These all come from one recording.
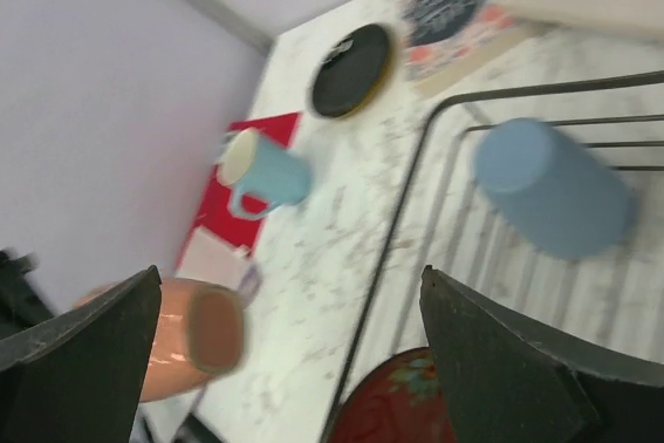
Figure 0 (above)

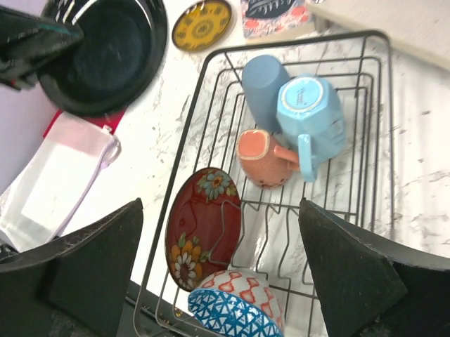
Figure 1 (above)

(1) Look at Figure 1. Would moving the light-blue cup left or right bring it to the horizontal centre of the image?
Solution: Left.
